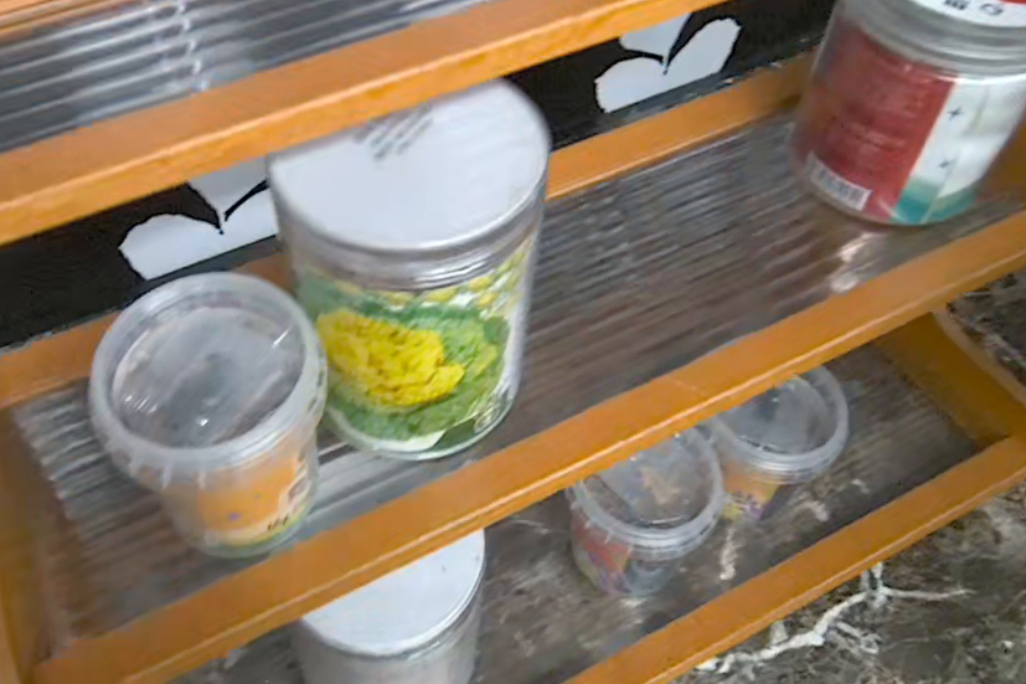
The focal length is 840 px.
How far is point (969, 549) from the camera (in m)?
0.437
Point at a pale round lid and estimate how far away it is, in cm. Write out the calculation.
Location: (400, 610)
Opposite edges: (332, 645), (481, 571)
Span in the image = sqrt((481 - 332)**2 + (645 - 571)**2) = 166 px
True span ~ 6.0 cm
Distance from the camera = focal length * true span / span in the image = 840 * 6.0 / 166 = 30.4 cm
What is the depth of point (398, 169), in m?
0.240
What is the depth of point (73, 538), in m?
0.287
